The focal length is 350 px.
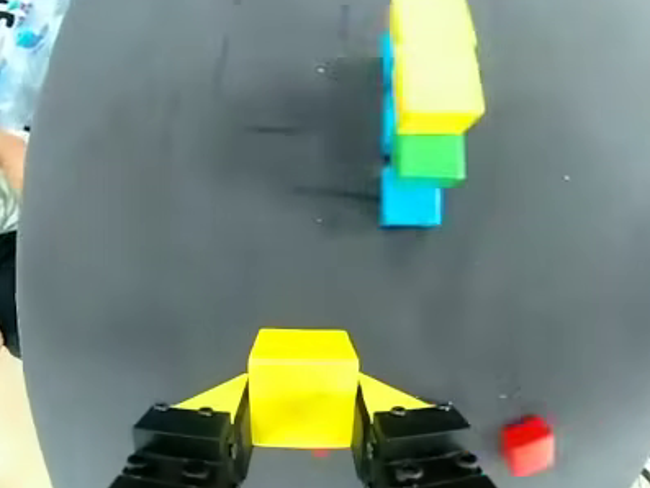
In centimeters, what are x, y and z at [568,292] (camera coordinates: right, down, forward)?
(16.7, 3.2, 19.1)

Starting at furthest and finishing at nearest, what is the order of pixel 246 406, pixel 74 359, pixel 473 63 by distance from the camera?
pixel 74 359
pixel 473 63
pixel 246 406

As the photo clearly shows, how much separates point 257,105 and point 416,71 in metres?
0.127

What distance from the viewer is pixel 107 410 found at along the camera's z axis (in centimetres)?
23.4

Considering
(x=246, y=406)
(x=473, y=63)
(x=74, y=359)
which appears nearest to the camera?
(x=246, y=406)

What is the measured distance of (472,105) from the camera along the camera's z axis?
0.372 ft

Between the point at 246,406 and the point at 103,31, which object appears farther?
the point at 103,31

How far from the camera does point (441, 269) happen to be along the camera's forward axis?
0.202m

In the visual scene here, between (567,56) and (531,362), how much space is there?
0.225m

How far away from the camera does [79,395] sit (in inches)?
9.36

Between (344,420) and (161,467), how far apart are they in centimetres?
5.2

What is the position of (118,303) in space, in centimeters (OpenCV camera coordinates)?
(-15.8, 4.6, 22.8)

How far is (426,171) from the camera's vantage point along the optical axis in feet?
0.472

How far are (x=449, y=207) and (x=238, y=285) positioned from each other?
14.2cm

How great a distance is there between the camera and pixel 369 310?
20.8 cm

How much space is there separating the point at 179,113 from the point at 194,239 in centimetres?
9.2

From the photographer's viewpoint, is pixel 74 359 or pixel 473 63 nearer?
pixel 473 63

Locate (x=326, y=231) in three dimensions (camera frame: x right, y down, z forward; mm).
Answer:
(1, -7, 209)

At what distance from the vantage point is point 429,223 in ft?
0.568

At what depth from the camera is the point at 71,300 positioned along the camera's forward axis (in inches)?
9.22

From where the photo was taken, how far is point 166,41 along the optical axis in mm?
217

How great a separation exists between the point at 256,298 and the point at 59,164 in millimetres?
216

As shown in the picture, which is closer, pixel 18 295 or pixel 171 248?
pixel 171 248
